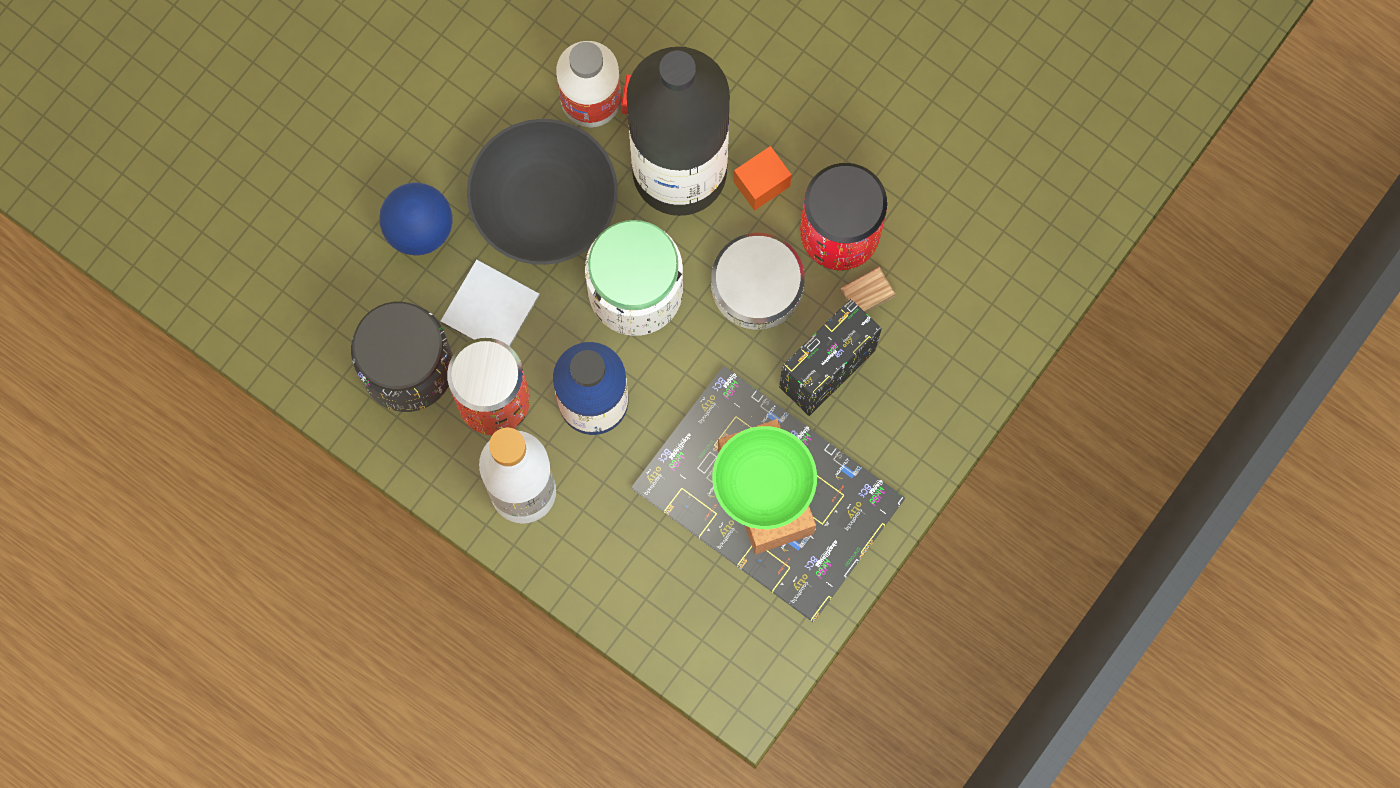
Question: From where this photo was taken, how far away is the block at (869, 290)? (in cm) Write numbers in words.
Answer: Two hundred seventy centimetres.

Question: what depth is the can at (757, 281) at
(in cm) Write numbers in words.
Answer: Two hundred sixty-nine centimetres.

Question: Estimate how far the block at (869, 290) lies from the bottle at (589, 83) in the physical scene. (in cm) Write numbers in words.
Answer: Thirty-two centimetres.

